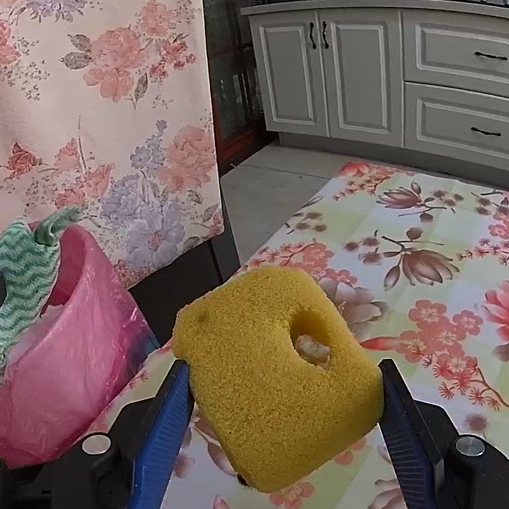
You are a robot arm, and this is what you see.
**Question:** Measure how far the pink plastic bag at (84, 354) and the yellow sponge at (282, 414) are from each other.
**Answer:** 215 mm

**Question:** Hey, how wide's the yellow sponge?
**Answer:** 50 mm

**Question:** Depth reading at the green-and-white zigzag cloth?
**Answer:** 140 mm

